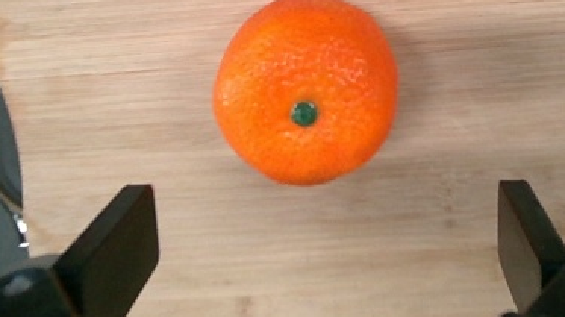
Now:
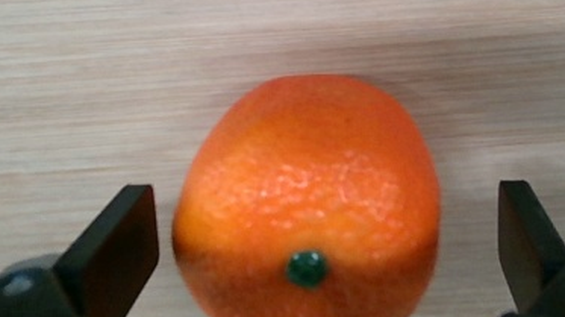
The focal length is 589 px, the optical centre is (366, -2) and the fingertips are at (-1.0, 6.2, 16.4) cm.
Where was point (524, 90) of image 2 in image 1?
[462, 9]
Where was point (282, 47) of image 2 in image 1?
out of view
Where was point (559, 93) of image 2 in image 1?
[488, 11]
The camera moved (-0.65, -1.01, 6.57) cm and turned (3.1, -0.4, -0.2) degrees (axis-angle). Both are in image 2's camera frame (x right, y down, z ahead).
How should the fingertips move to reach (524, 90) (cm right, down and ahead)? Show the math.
In image 1: (462, 9)
Lens distortion: small
Without the rotation = (462, 9) rotated by (-3.1, 0.4, 0.2) degrees = (466, 41)
Disparity in x = 466 - 524 = -58 px
Pixels from centre = 466 - 366 = 100 px
Depth = (focal length * move right - pixels from centre * move ahead) / disparity = (589 * (-0.65) - 100 * 6.57) / (-58) = (-382.85 - 657) / (-58) = -1039.85 / (-58) = 17.9 cm
Right of the camera = (x - centre x) * depth / focal length = (524 - 366) * 17.9 / 589 = 4.8 cm
Down from the camera = (y - centre y) * depth / focal length = (90 - (-2)) * 17.9 / 589 = 2.8 cm
Offset = (right, down, depth) - fingertips = (4.8, 2.8, 17.9) - (-1.0, 6.2, 16.4) = (5.8, -3.4, 1.5) cm
Between the fingers? no
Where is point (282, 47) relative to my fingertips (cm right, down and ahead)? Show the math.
In image 1: out of view, so can't triangulate
Estimated depth ≈ 17.8 cm
Right of the camera = (x - centre x) * depth / focal length = (282 - 366) * 17.8 / 589 = -2.5 cm
Down from the camera = (y - centre y) * depth / focal length = (47 - (-2)) * 17.8 / 589 = 1.5 cm
Offset = (right, down, depth) - fingertips = (-2.5, 1.5, 17.8) - (-1.0, 6.2, 16.4) = (-1.5, -4.7, 1.4) cm
Between the fingers? no
